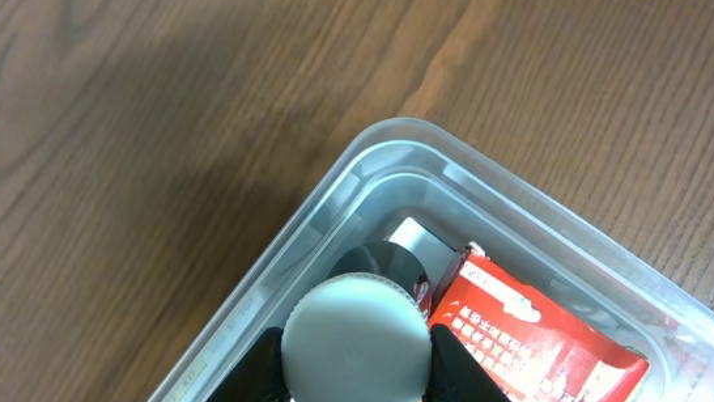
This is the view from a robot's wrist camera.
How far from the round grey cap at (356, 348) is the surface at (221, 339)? Taking depth into account, the surface at (221, 339) and the round grey cap at (356, 348) are 0.169 metres apart.
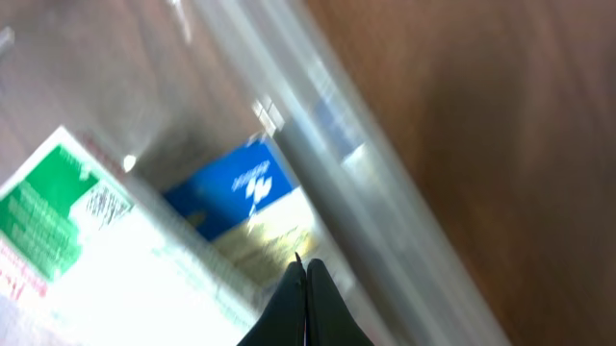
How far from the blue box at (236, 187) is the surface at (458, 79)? Taking depth into account, the surface at (458, 79) and the blue box at (236, 187) are 0.141 metres apart.
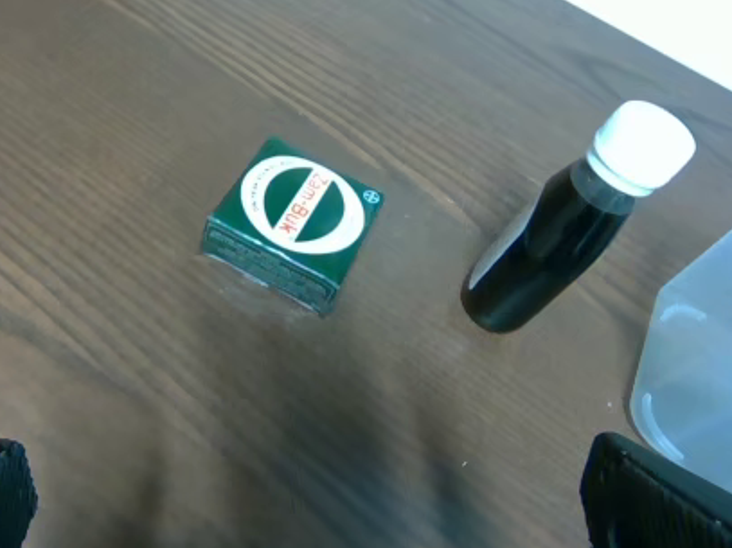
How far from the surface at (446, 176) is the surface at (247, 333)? Taking depth into account, the surface at (247, 333) and the surface at (446, 176) are 0.163 metres apart.
